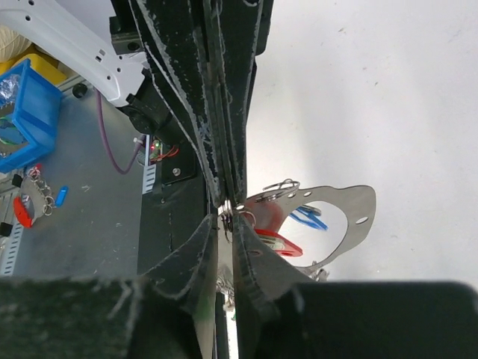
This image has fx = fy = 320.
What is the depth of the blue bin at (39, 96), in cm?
77.8
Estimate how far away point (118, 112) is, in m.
0.73
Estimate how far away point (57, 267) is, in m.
0.62
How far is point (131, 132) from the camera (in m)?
0.68
